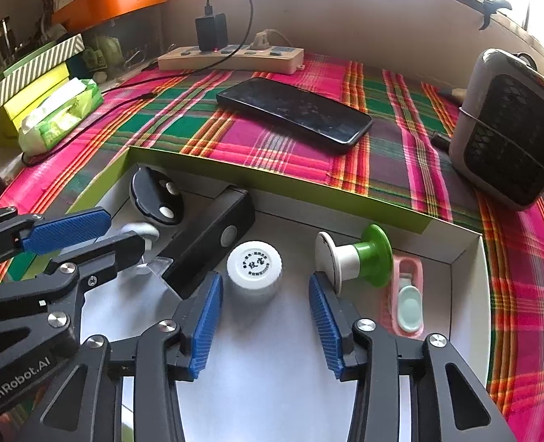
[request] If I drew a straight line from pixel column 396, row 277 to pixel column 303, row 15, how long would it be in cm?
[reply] Around 48.0cm
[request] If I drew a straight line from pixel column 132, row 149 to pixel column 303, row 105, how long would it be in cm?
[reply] Around 16.6cm
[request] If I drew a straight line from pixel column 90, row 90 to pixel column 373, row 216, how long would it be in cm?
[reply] Around 38.9cm
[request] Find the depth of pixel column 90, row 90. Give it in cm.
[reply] Around 25.3cm
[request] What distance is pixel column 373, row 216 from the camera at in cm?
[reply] Around 12.8cm
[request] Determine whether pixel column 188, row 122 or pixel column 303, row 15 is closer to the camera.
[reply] Pixel column 188, row 122
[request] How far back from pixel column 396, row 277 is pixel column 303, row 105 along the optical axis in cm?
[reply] Around 12.2cm
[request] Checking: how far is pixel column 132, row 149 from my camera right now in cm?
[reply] Around 15.4cm
